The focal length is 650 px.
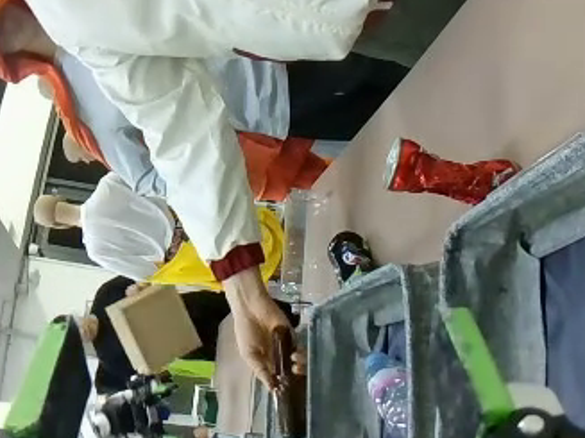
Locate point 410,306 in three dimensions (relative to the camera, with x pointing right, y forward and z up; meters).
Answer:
(0.107, 0.579, -0.080)

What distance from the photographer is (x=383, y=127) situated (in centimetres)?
99.0

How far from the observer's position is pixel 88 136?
145.3cm

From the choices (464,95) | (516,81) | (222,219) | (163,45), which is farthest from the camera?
(222,219)

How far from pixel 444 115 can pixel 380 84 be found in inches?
26.42

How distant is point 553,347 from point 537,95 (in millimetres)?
233

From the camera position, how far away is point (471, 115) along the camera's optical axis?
702mm

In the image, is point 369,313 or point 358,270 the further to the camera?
point 358,270

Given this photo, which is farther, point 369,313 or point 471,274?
point 369,313

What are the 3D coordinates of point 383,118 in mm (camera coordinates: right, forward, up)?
(143, 996, 155)

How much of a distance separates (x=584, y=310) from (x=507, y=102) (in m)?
0.253

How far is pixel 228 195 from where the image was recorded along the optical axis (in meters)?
0.900

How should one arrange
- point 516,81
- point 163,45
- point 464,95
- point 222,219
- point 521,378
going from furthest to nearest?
point 222,219
point 163,45
point 464,95
point 516,81
point 521,378

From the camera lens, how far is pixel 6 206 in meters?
4.724

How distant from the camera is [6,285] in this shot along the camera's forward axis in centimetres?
493.6

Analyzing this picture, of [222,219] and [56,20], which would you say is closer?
[56,20]

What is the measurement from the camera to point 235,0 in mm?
778

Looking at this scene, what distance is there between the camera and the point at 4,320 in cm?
493.0

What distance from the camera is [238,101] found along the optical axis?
1391 mm

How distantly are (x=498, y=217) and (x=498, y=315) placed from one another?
92 mm

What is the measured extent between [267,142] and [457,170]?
3.152 feet

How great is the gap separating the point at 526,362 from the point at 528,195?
0.492 ft

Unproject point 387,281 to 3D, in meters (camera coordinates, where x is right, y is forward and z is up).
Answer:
(0.098, 0.662, -0.065)
